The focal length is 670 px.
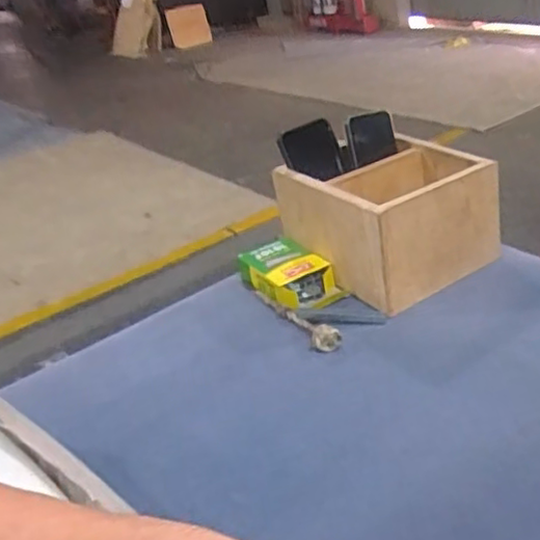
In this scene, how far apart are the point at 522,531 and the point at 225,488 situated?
0.786 feet

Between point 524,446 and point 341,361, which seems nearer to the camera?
point 524,446

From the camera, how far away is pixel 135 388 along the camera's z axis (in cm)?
72.8

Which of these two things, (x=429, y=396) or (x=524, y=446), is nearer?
(x=524, y=446)

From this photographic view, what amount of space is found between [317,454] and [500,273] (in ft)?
1.155

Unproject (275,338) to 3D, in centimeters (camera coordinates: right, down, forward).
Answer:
(1.2, 7.3, 75.3)

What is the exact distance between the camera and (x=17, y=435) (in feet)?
1.841

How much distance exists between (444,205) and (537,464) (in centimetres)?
31.9

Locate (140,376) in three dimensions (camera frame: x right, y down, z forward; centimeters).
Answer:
(-12.7, 10.8, 74.3)

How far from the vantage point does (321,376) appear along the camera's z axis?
26.83 inches

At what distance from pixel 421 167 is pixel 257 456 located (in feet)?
1.439

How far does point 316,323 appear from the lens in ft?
2.482

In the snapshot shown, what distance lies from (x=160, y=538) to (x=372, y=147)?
24.33 inches

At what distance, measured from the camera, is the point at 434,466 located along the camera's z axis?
1.796ft

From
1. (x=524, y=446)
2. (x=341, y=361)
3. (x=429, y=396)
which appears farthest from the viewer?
(x=341, y=361)

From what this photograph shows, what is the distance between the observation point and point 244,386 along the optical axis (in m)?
0.691

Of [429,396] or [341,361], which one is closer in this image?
[429,396]

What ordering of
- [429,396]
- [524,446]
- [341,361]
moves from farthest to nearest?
[341,361] > [429,396] > [524,446]

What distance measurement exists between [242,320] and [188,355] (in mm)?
73

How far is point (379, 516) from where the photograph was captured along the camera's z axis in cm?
51.7

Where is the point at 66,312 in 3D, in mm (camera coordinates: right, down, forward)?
(-672, 134, 2491)

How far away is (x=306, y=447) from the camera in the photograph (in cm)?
59.2

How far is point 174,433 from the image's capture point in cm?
66.2
